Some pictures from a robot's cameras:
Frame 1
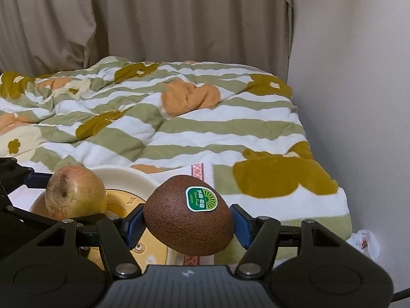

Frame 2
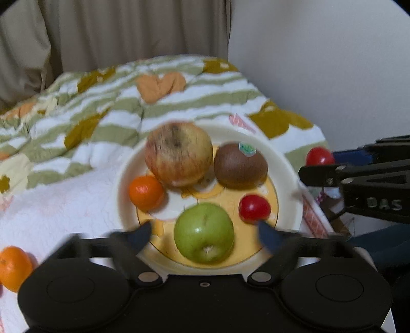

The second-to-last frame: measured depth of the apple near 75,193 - 19.1 cm
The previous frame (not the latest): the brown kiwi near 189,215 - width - 5.6 cm
